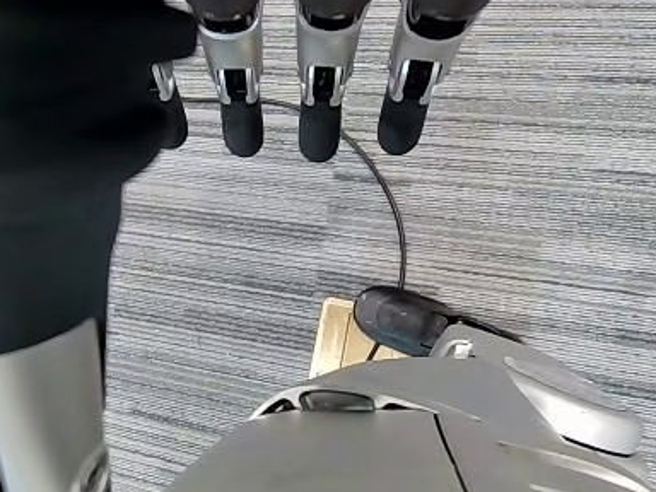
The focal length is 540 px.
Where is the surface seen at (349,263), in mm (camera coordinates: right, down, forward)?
(24, 21, 633)

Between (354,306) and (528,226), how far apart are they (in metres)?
0.210

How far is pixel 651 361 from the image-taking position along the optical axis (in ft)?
1.910

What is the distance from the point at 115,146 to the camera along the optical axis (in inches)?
2.47

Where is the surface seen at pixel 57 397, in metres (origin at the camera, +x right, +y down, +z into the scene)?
(-0.037, 0.021, 0.069)

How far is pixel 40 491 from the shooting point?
6.9cm

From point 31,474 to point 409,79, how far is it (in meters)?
0.141

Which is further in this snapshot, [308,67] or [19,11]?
[308,67]

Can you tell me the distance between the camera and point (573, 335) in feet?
1.951

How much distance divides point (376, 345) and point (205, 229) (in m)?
0.259

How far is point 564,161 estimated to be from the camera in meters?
0.616

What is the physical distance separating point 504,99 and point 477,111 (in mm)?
31

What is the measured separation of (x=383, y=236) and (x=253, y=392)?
242mm

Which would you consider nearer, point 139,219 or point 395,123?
point 395,123

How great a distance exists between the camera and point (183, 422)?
0.641m

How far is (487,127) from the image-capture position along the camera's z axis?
632 millimetres

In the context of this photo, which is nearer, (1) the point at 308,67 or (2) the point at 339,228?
(1) the point at 308,67

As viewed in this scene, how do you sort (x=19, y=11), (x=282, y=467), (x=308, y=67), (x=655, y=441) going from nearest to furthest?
(x=19, y=11) → (x=282, y=467) → (x=308, y=67) → (x=655, y=441)

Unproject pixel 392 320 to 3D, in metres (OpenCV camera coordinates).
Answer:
(0.067, 0.079, 0.573)

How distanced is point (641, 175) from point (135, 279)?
60.0 centimetres

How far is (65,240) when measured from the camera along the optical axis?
64 mm

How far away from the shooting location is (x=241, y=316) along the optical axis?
25.46 inches

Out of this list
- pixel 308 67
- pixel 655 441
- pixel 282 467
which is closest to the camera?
pixel 282 467
